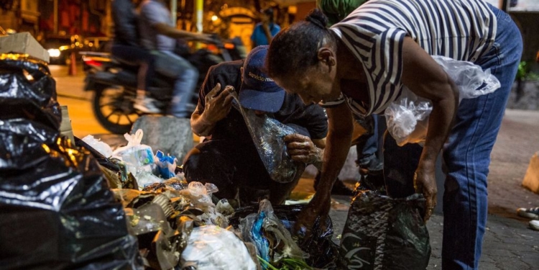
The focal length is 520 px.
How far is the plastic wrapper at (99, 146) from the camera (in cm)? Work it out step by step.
Endpoints: (85, 136), (112, 155)
Actual size ≈ 19.5 cm
Size in pixels = √((112 - 85)² + (155 - 136)²) = 33 px
Distance from the camera = focal length × actual size / size in pixels = 520 × 19.5 / 33 = 307.3 cm
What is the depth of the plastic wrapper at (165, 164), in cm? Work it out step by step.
Endpoints: (163, 152), (163, 178)
Actual size ≈ 16.9 cm
Size in pixels = 178 - 152 = 26 px
Distance from the camera = focal length × actual size / size in pixels = 520 × 16.9 / 26 = 338.0 cm
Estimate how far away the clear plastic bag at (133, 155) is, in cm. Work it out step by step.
Endpoints: (132, 133), (152, 172)
Actual size ≈ 27.5 cm
Size in pixels = √((152 - 132)² + (172 - 133)²) = 44 px
Distance from the camera = focal length × actual size / size in pixels = 520 × 27.5 / 44 = 325.0 cm
